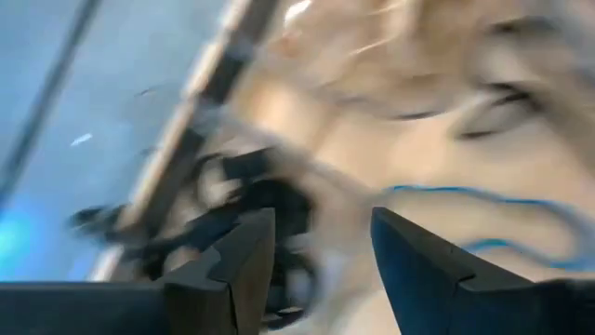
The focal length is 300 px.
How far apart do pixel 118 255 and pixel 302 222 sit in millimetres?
170

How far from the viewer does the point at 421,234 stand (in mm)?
82

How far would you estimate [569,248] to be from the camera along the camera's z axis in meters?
0.210

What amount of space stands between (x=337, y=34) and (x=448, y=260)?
0.674 feet

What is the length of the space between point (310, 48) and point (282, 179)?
0.352 feet

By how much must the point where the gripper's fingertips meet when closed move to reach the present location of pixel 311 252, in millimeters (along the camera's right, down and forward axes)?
(0, 49, 139)

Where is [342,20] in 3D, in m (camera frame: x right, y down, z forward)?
(0.032, -0.111, 0.224)

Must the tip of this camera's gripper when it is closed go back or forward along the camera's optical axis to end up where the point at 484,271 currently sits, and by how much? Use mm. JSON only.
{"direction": "back", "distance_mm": 47}

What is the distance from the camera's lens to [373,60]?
235 mm

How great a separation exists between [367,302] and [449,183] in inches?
4.47

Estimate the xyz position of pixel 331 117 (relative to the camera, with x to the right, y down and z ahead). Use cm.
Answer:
(2.7, -4.3, 25.1)

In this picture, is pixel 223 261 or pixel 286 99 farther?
pixel 286 99

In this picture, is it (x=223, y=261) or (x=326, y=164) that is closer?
(x=223, y=261)

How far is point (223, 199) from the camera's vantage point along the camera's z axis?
26.3 cm

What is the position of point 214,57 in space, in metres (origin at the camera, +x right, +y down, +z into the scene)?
(-0.073, -0.096, 0.257)

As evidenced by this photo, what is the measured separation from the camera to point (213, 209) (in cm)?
26.1

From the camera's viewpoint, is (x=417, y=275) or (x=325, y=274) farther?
(x=325, y=274)

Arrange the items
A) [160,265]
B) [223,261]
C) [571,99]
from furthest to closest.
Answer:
[160,265]
[571,99]
[223,261]

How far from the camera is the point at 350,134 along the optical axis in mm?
247

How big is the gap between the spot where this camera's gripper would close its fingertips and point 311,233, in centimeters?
14.4

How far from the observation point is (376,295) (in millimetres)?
239

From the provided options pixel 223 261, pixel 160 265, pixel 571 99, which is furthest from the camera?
pixel 160 265

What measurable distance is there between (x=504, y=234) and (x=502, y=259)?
0.058 ft

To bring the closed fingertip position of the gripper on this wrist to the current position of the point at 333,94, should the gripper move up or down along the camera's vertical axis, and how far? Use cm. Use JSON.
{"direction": "up", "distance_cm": 8.2}

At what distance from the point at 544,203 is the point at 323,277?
172 millimetres

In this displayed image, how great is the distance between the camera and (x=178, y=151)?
10.36 inches

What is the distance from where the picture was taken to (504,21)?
223mm
